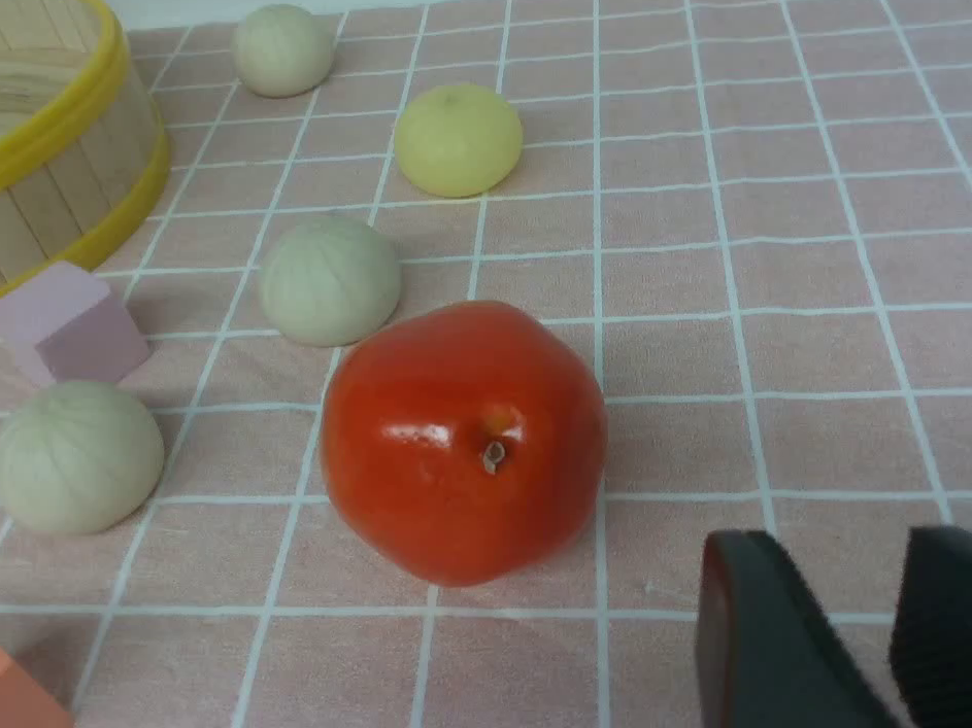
Give the depth of the red fruit located at 466,440 relative to the camera. Report lengths in centimeters. Leave out the unit.
22
I need the width of the red fruit located at 466,440. Report lengths in centimeters. Leave out the unit.
8
